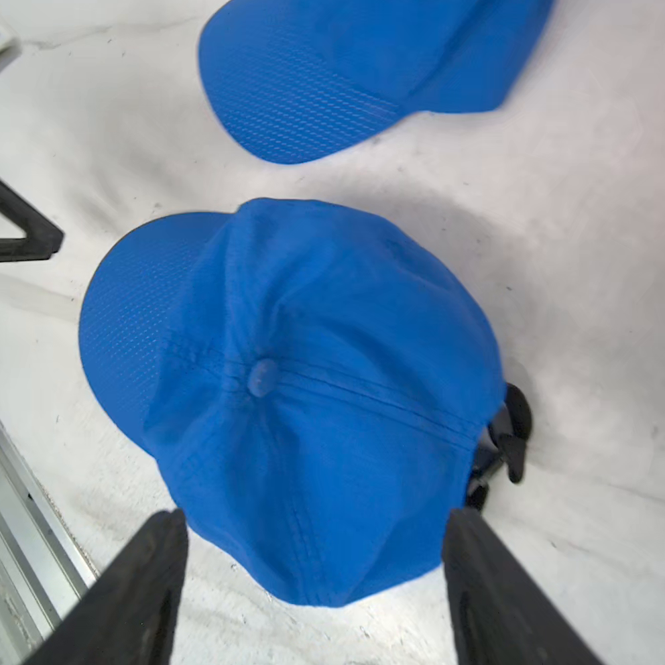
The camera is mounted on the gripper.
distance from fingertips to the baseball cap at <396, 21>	25 cm
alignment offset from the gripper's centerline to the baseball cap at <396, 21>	right by 4 cm, then up by 9 cm
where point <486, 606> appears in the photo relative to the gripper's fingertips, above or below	below
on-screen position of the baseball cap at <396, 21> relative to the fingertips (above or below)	above
